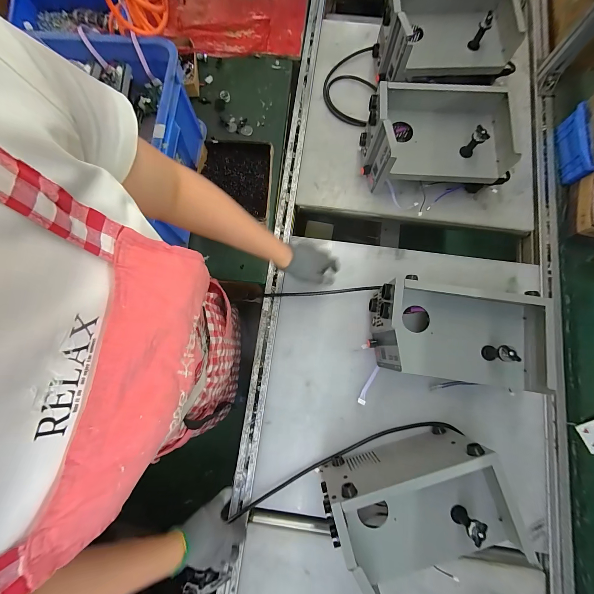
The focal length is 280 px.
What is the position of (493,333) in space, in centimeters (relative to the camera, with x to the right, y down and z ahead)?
(38.5, 7.1, 54.1)

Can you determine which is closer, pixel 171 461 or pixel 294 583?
pixel 294 583

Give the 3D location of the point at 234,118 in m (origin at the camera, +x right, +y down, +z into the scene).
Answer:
(-0.165, -0.470, 0.729)

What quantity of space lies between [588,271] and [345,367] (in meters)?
0.609

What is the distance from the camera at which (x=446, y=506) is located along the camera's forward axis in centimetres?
48.7

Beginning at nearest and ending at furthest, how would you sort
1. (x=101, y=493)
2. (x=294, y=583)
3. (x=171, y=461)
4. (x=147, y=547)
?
(x=101, y=493) < (x=147, y=547) < (x=294, y=583) < (x=171, y=461)

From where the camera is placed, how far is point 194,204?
38.6 cm

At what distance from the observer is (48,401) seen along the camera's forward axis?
176 millimetres

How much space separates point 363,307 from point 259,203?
0.336 meters

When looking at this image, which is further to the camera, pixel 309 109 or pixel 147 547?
pixel 309 109

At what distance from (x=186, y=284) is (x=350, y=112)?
71.9cm

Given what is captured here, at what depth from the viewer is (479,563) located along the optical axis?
0.547 metres

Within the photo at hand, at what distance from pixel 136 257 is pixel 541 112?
1.036 metres

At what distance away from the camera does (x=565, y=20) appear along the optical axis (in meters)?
0.819

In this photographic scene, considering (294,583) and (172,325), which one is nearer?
(172,325)

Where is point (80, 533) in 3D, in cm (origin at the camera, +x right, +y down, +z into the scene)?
(-15.6, 16.9, 19.9)

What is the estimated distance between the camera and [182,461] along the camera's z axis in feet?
3.996

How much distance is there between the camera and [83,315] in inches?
7.25

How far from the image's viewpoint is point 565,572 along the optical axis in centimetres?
53.6

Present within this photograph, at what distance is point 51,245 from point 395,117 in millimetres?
741

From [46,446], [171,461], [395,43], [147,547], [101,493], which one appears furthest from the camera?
[171,461]

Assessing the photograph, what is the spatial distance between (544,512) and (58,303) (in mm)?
868

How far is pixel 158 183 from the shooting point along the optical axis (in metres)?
0.349
